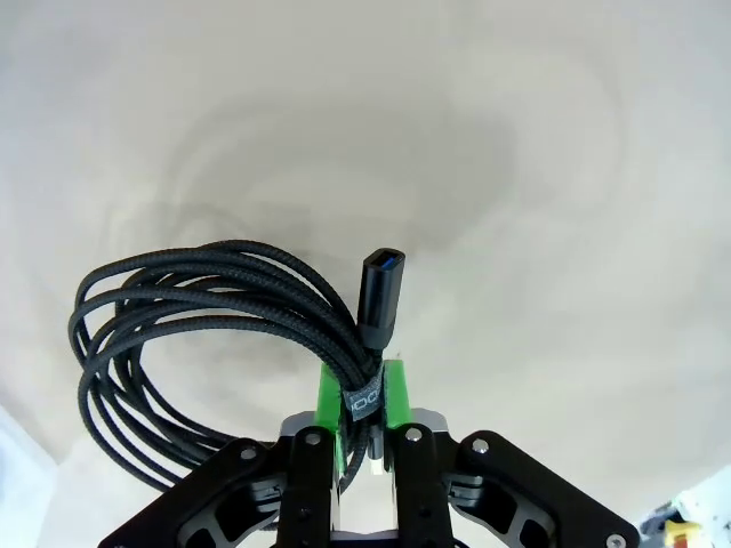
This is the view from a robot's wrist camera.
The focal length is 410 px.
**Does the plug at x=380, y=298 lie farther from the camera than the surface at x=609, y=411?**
no

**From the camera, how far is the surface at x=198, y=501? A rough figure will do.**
8 centimetres

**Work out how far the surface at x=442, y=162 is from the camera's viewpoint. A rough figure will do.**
16 centimetres

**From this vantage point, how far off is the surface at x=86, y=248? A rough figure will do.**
17 centimetres

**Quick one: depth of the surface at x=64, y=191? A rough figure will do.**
16 centimetres

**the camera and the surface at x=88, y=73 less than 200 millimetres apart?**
yes

